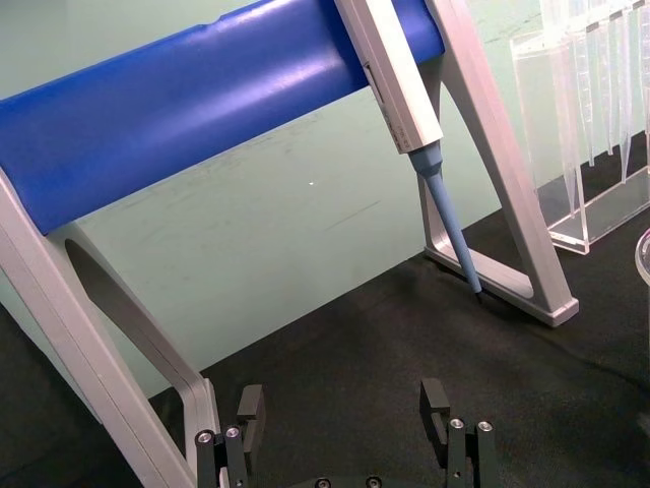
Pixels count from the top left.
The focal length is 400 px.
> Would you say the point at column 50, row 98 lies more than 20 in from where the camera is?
no
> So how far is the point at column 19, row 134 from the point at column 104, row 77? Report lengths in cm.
5 cm
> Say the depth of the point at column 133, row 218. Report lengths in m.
0.63 m
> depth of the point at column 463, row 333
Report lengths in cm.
31 cm
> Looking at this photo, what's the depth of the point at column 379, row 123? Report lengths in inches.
28 in
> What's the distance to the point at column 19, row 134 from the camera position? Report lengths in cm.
20 cm
